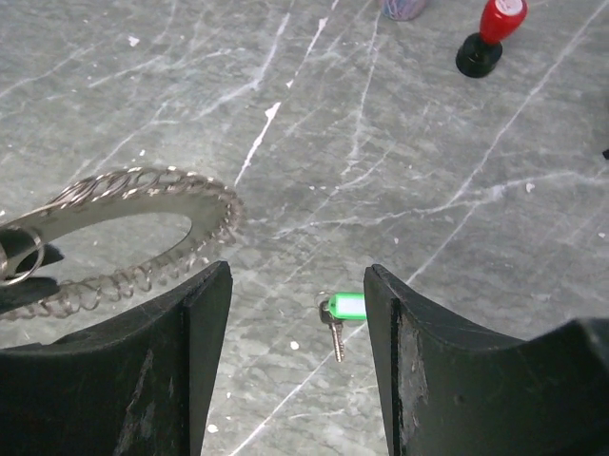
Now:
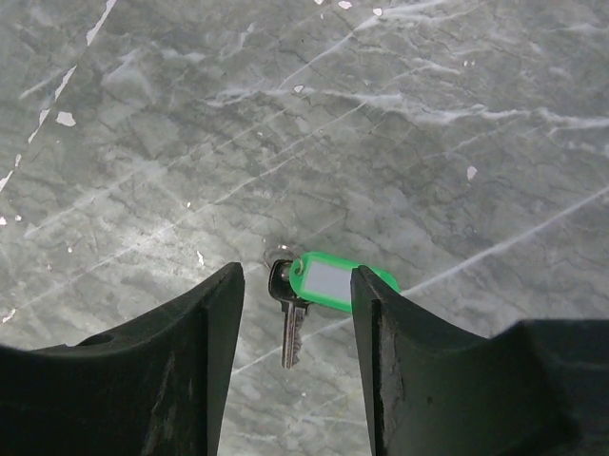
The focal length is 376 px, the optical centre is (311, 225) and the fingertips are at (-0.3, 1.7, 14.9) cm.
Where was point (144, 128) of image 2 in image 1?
[243, 256]
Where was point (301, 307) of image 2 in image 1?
[339, 324]
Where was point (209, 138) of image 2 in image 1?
[276, 253]
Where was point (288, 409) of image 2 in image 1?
[346, 388]
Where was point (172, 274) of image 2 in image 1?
[268, 325]
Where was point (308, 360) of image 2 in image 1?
[349, 354]
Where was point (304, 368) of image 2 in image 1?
[348, 359]
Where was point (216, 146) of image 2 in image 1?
[280, 256]
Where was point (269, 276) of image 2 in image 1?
[319, 312]
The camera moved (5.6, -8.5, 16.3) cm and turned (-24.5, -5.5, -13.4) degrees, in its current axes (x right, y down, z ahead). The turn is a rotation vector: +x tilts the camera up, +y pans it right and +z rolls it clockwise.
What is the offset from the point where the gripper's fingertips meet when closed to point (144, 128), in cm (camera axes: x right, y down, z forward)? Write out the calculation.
Same point in image 1: (243, 256)
Lens distortion: small
Without the rotation = (243, 256) rotated by (24.5, 5.5, 13.4) degrees = (291, 78)
Disparity in x = 291 - 144 = 147 px
Pixels from centre = 291 - 311 = -20 px
Depth = (focal length * move right - pixels from centre * move ahead) / disparity = (376 * 5.6 - (-20) * 16.3) / 147 = (2105.6 - (-326)) / 147 = 2431.6 / 147 = 16.5 cm
Right of the camera = (x - centre x) * depth / focal length = (144 - 311) * 16.5 / 376 = -7.3 cm
Down from the camera = (y - centre y) * depth / focal length = (128 - 225) * 16.5 / 376 = -4.3 cm
Offset = (right, down, depth) - fingertips = (-7.3, -4.3, 16.5) - (-0.3, 1.7, 14.9) = (-7.0, -6.0, 1.6) cm
Would the fingertips close on that exact spot? no
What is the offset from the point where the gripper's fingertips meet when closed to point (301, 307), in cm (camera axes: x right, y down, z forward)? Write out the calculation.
Same point in image 1: (339, 324)
Lens distortion: small
Without the rotation = (339, 324) rotated by (24.5, 5.5, 13.4) degrees = (370, 170)
Disparity in y = 170 - 307 = -137 px
Pixels from centre = 170 - 225 = -55 px
Depth = (focal length * move down - pixels from centre * move ahead) / disparity = (376 * (-8.5) - (-55) * 16.3) / (-137) = (-3196 - (-896.5)) / (-137) = -2299.5 / (-137) = 16.8 cm
Right of the camera = (x - centre x) * depth / focal length = (301 - 311) * 16.8 / 376 = -0.4 cm
Down from the camera = (y - centre y) * depth / focal length = (307 - 225) * 16.8 / 376 = 3.7 cm
Offset = (right, down, depth) - fingertips = (-0.4, 3.7, 16.8) - (-0.3, 1.7, 14.9) = (-0.1, 2.0, 1.9) cm
Would the fingertips close on that exact spot? no
